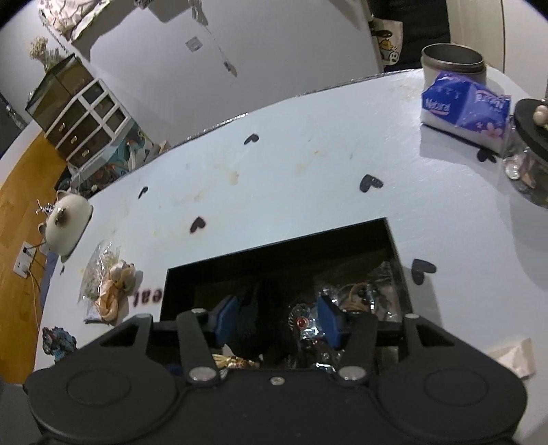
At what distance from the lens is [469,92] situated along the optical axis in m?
0.205

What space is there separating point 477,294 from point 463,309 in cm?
2.1

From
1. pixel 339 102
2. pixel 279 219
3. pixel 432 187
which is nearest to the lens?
pixel 432 187

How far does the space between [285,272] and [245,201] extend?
0.143 m

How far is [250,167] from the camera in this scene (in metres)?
0.374

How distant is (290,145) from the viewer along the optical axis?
36.3 cm

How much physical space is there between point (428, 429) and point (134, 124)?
141.7 centimetres

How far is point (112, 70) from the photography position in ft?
2.586

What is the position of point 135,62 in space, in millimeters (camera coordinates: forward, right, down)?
(792, -636, -776)

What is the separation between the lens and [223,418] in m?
0.042

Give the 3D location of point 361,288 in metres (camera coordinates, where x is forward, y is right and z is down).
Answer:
(0.200, 0.068, 0.041)

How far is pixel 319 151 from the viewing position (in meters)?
0.334

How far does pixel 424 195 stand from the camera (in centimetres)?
24.0

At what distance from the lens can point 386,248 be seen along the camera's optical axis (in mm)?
193

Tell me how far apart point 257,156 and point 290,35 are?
2.538ft

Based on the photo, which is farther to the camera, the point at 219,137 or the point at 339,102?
the point at 219,137

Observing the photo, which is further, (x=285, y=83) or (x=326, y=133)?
(x=285, y=83)

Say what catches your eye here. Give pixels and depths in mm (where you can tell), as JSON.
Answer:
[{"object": "ribboned bag", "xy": [106, 281], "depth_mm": 334}, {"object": "tissue pack", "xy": [462, 106], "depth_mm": 217}, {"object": "tin", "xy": [452, 62], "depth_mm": 255}, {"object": "jar", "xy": [531, 171]}, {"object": "pale heart-printed tabletop", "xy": [291, 171], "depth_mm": 334}, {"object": "black rectangular box", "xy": [274, 246], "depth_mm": 201}]
